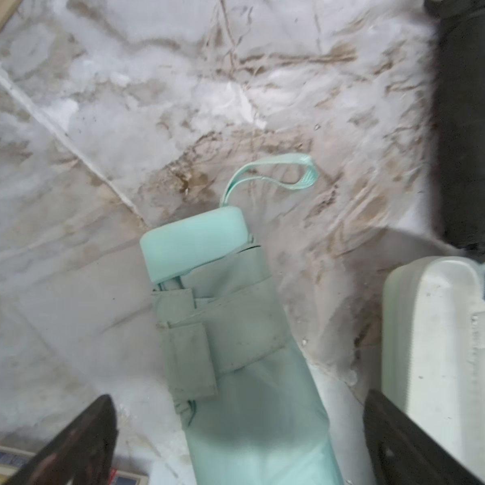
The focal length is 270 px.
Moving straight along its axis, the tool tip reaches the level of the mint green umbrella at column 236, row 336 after 2.8 centimetres.
